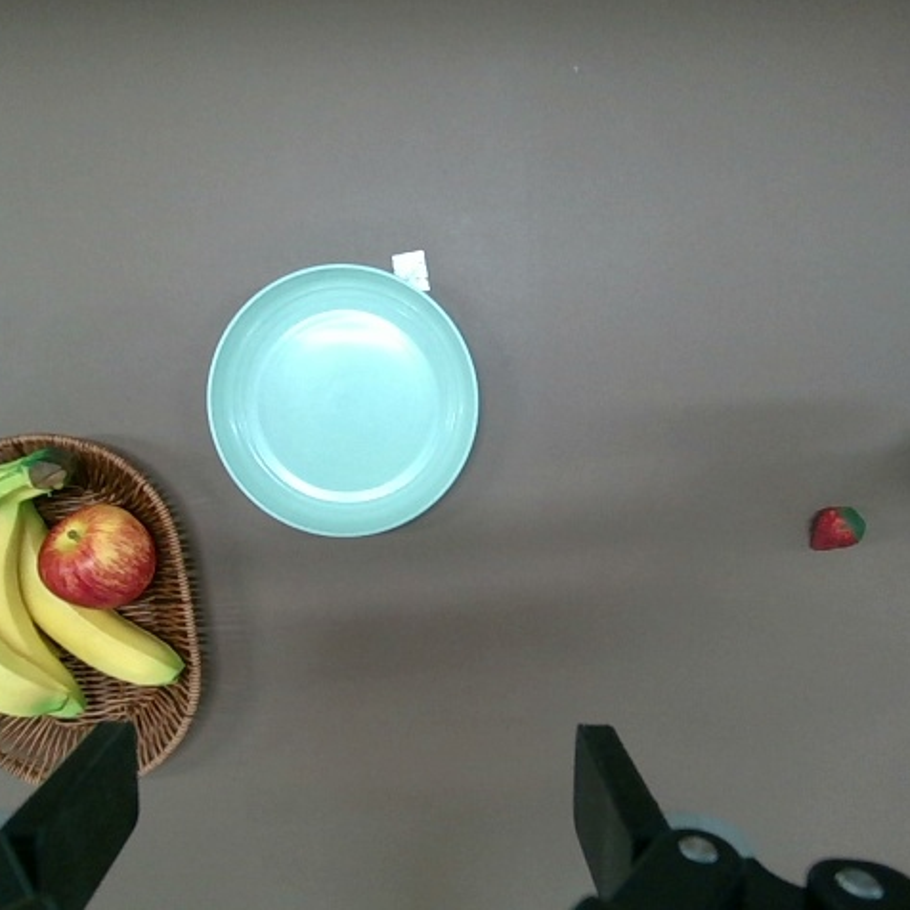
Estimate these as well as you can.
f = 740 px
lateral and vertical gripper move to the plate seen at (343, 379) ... 1.5 inches to the left and 3.4 inches up
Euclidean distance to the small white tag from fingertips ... 17.2 inches
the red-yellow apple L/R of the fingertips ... Left
